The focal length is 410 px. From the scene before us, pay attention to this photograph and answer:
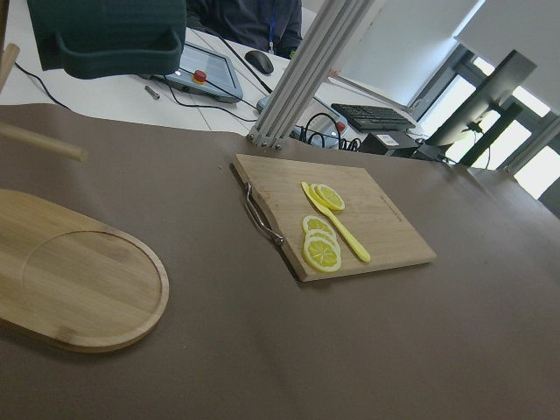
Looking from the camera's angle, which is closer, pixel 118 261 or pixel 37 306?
pixel 37 306

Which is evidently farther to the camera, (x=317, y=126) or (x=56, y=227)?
(x=317, y=126)

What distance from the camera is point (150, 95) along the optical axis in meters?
0.868

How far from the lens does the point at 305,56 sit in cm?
62.1

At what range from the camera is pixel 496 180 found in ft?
4.451

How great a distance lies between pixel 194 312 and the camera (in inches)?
16.32

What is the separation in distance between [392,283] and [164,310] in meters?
0.365

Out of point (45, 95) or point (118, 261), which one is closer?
point (118, 261)

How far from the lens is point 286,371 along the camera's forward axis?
0.418 metres

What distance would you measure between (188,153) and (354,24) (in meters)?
0.314

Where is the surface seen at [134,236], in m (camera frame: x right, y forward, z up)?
(-0.160, 0.446, -0.027)

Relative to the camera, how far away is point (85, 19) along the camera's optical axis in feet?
0.823

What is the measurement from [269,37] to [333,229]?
4.138ft

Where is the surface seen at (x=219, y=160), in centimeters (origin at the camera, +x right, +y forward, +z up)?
(-9.5, 63.1, 8.0)

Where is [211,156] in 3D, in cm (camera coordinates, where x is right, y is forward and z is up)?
(-10.7, 63.1, 8.7)

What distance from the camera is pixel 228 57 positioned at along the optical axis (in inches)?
46.22

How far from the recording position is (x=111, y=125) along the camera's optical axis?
1.843ft

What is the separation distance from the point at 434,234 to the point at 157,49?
27.21 inches

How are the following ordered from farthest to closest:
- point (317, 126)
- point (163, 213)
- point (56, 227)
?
point (317, 126) → point (163, 213) → point (56, 227)

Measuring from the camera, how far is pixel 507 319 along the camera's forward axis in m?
0.718

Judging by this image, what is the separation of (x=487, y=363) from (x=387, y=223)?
265 mm

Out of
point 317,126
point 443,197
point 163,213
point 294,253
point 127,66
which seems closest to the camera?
point 127,66

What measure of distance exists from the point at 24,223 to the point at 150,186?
0.159 metres
